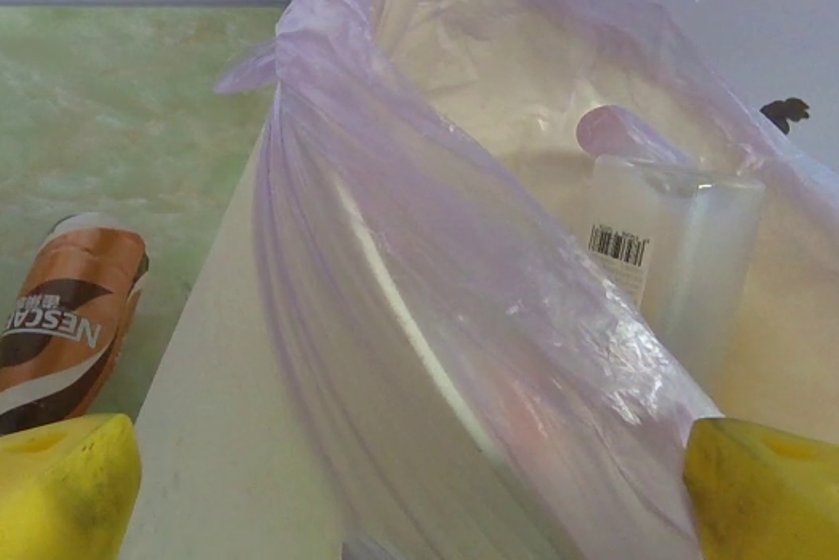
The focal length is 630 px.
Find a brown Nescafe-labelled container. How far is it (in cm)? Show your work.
Pixel: (61, 331)
Edge pixels: (12, 312), (117, 359)
Size in the image = sqrt((117 - 12)^2 + (359 - 312)^2) = 115 px
Real size ≈ 5.6 cm
Depth = focal length * real size / size in the image = 630 * 5.6 / 115 = 30.7 cm
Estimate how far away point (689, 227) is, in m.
0.238
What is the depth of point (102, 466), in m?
0.084
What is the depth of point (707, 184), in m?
0.236
